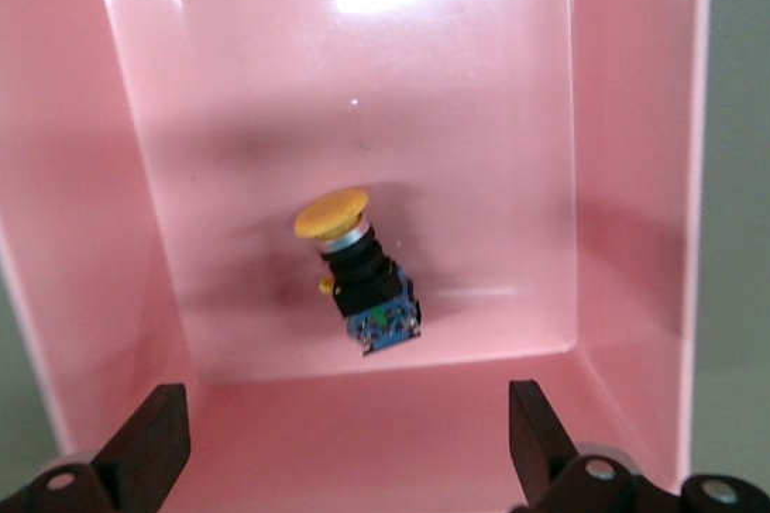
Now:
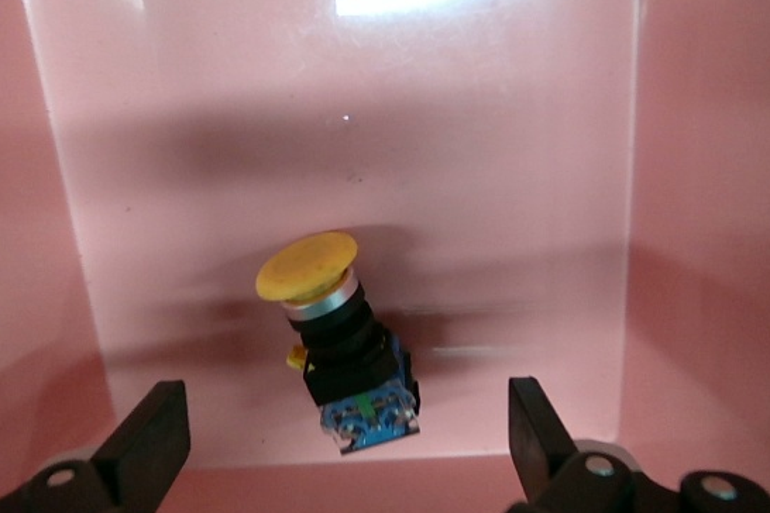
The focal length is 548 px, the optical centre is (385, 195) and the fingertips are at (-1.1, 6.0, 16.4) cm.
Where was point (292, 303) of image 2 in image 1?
[321, 240]
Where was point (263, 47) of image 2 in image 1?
[290, 51]
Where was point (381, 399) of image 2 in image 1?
[391, 311]
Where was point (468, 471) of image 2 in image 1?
[463, 374]
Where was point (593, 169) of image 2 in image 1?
[544, 134]
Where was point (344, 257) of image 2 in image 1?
[359, 204]
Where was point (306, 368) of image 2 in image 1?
[334, 291]
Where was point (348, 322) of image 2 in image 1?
[363, 253]
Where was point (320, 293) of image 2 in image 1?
[342, 232]
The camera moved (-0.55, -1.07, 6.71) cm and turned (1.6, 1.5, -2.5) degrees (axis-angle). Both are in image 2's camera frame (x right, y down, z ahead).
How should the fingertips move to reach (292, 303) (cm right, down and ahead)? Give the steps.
Same point in image 1: (321, 240)
Lens distortion: small
Corrected for the turn = (321, 240) rotated by (-1.6, -1.5, 2.5) degrees = (304, 252)
Shift in y = 252 - 303 = -51 px
Pixels from centre = 252 - 195 = 57 px
Depth = (focal length × move down - pixels from centre × move ahead) / shift = (548 × (-1.07) - 57 × 6.71) / (-51) = (-586.36 - 382.47) / (-51) = -968.83 / (-51) = 19.0 cm
Right of the camera = (x - centre x) × depth / focal length = (292 - 385) × 19.0 / 548 = -3.2 cm
Down from the camera = (y - centre y) × depth / focal length = (303 - 195) × 19.0 / 548 = 3.7 cm
From the fingertips = (right, down, depth) - fingertips = (-3.2, 3.7, 19.0) - (-1.1, 6.0, 16.4) = (-2.1, -2.3, 2.6) cm
Between the fingers? no
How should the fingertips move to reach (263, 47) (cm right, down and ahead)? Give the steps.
Same point in image 1: (290, 51)
Lens distortion: small
Corrected for the turn = (290, 51) rotated by (-1.6, -1.5, 2.5) degrees = (282, 62)
Shift in x = 282 - 263 = 19 px
Pixels from centre = 282 - 385 = -103 px
Depth = (focal length × move right - pixels from centre × move ahead) / shift = (548 × (-0.55) - (-103) × 6.71) / 19 = (-301.4 - (-691.13)) / 19 = 389.73 / 19 = 20.5 cm
Right of the camera = (x - centre x) × depth / focal length = (263 - 385) × 20.5 / 548 = -4.6 cm
Down from the camera = (y - centre y) × depth / focal length = (47 - 195) × 20.5 / 548 = -5.5 cm
From the fingertips = (right, down, depth) - fingertips = (-4.6, -5.5, 20.5) - (-1.1, 6.0, 16.4) = (-3.5, -11.5, 4.1) cm
Between the fingers? no
